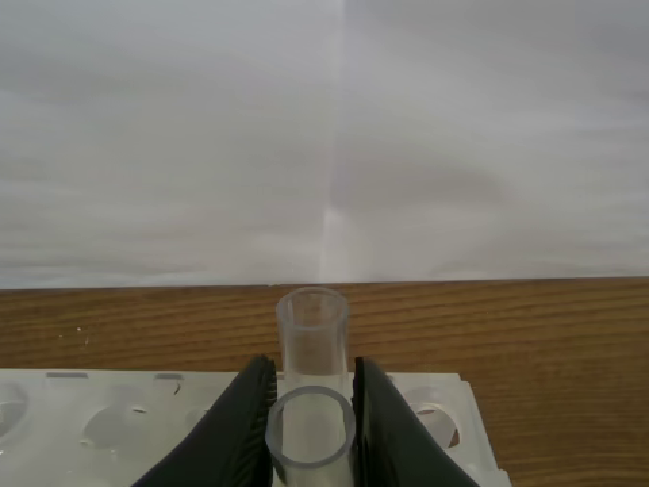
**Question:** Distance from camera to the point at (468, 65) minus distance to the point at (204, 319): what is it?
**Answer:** -4.3 cm.

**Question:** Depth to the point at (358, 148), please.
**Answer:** 25.6 cm.

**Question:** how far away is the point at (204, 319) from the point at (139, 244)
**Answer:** 6.4 cm.

